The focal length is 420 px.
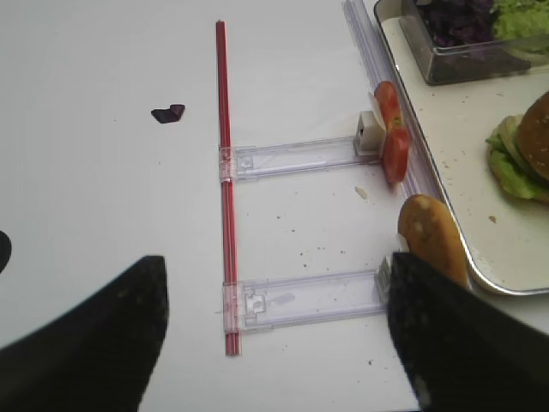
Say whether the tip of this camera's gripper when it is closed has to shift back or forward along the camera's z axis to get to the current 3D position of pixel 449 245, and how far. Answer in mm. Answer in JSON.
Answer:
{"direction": "forward", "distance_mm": 134}

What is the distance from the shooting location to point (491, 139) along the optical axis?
1.242 feet

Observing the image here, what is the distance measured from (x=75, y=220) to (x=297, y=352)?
226 millimetres

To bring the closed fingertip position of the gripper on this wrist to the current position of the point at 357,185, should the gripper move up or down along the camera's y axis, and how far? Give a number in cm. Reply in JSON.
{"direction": "up", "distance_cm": 2.9}

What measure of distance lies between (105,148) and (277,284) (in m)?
0.225

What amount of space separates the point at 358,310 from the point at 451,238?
0.326 feet

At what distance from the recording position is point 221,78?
469 mm

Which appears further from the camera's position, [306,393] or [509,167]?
[509,167]

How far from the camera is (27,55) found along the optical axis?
50.5cm

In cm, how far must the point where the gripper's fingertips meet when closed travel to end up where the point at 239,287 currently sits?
22.1

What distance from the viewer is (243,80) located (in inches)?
18.41

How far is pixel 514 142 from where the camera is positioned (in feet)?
1.158

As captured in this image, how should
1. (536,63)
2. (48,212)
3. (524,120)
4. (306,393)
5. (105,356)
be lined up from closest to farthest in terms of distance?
(105,356) < (306,393) < (524,120) < (48,212) < (536,63)

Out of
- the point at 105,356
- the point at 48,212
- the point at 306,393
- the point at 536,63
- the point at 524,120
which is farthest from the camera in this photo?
the point at 536,63

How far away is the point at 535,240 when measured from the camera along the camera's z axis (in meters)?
0.341

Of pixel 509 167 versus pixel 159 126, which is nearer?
pixel 509 167

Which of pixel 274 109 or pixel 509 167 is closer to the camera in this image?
pixel 509 167

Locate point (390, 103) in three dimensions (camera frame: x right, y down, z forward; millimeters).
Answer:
(100, -72, 366)

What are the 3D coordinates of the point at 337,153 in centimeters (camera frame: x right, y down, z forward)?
(6.0, -3.2, 40.4)

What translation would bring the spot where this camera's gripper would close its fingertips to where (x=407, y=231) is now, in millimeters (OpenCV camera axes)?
(92, 4, 176)

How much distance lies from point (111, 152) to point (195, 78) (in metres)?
0.124

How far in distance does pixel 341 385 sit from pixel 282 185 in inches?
6.77

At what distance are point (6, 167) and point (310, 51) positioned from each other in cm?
34.2

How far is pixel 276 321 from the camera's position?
1.047 ft

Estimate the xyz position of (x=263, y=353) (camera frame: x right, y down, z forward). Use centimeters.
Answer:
(-0.9, 12.1, 30.8)

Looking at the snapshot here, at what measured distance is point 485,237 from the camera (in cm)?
34.5

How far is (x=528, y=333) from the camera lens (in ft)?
0.250
